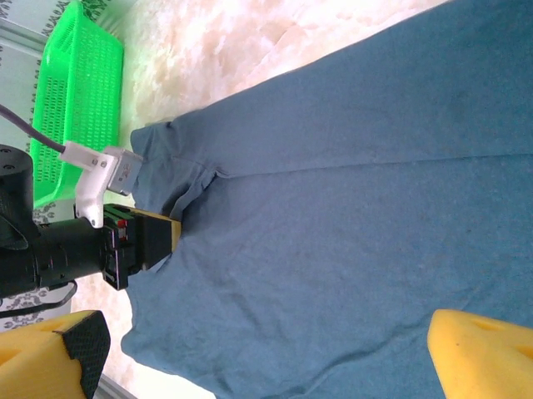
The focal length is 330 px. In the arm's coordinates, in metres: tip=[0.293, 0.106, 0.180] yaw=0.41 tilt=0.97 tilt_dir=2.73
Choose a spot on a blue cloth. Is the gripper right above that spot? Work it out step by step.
Blue cloth: at (351, 195)
Where the gripper would land: (449, 292)
Error right in the image: about -0.066 m
Error up in the image: about 0.074 m
Image right, in the arm's axes = (cos(yaw), sin(yaw)) = (cos(0.41), sin(0.41)) = (0.917, 0.399)
Image up, in the arm's axes = (-sin(yaw), cos(yaw)) = (-0.399, 0.917)
Move = error right * image right + error up * image up = -0.066 * (0.917, 0.399) + 0.074 * (-0.399, 0.917) = (-0.090, 0.042) m
New position = tip + move = (0.293, 0.106) + (-0.090, 0.042) = (0.203, 0.148) m
Length of the move = sqrt((-0.090)^2 + 0.042^2) = 0.099 m
Lined up (within 0.02 m)? 0.099 >= 0.02, so no
